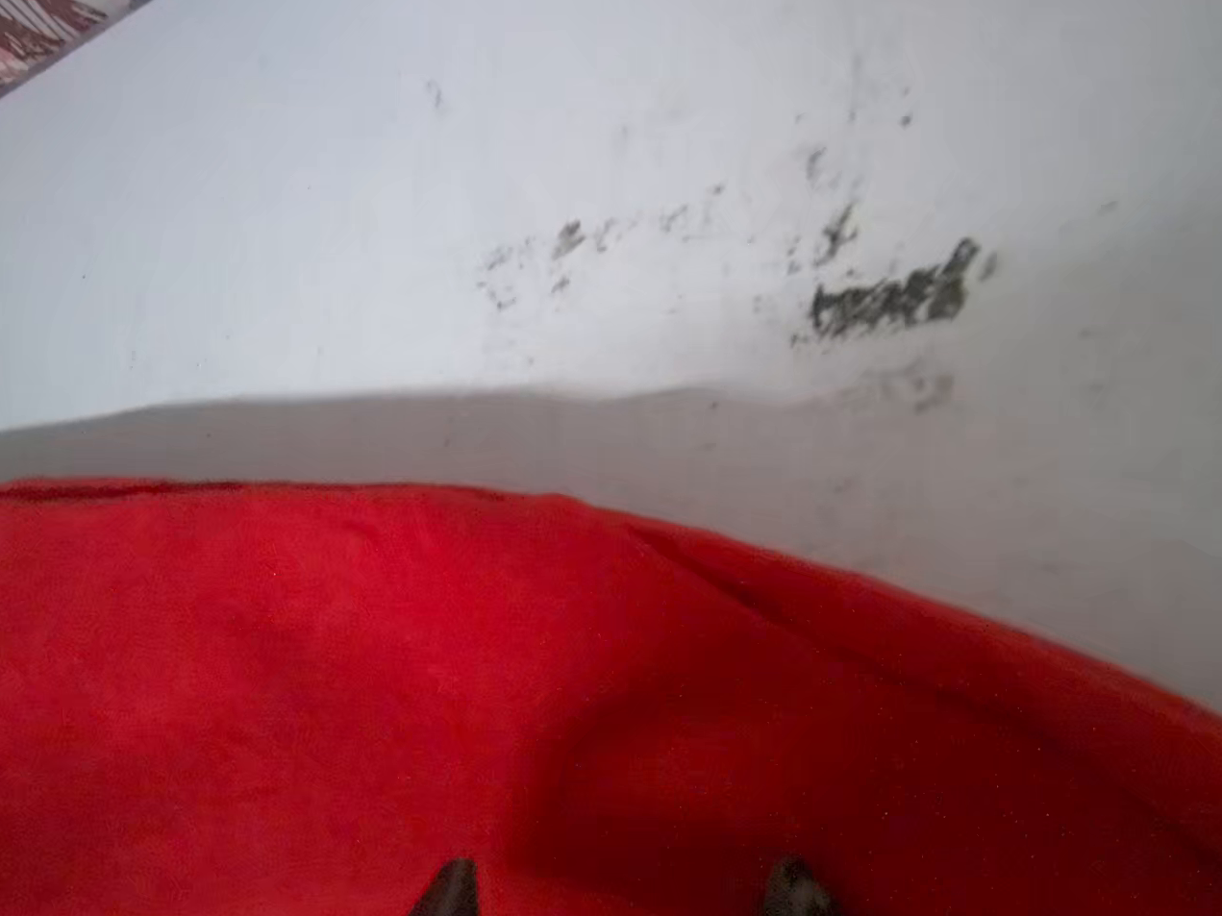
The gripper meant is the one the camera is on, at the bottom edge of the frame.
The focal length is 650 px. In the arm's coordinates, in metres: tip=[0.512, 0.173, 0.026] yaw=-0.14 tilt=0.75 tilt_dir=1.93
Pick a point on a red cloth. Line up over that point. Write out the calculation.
Red cloth: pixel (105, 730)
Where the gripper would land: (637, 874)
Offset right in the picture ≈ -0.125 m
Offset up in the picture ≈ 0.016 m
Picture right, in the arm's axes = (cos(yaw), sin(yaw)) = (cos(-0.14), sin(-0.14)) = (0.990, -0.140)
Picture up, in the arm's axes = (-sin(yaw), cos(yaw)) = (0.140, 0.990)
Move = offset right × picture right + offset up × picture up = -0.125 × (0.990, -0.140) + 0.016 × (0.140, 0.990) = (-0.122, 0.033) m
Goal = tip + move = (0.512, 0.173) + (-0.122, 0.033) = (0.390, 0.206) m
Distance to move = √((-0.122)² + 0.033²) = 0.126 m
Lined up already (within 0.02 m)? 0.126 ≥ 0.02, so no
